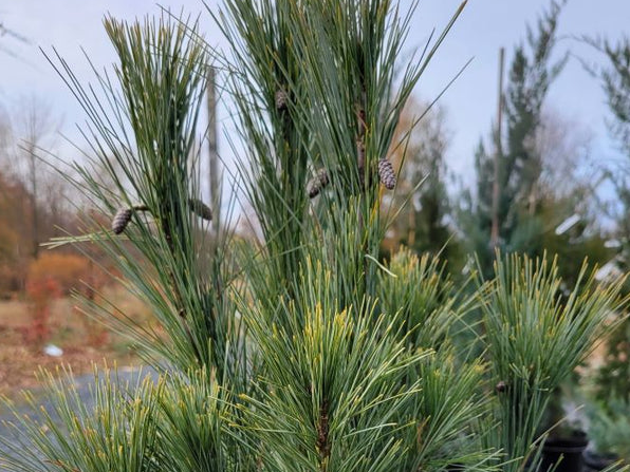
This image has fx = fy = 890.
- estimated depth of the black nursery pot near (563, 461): 464 centimetres
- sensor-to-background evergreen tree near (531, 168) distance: 482 centimetres
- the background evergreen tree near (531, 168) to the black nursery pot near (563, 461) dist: 158 centimetres
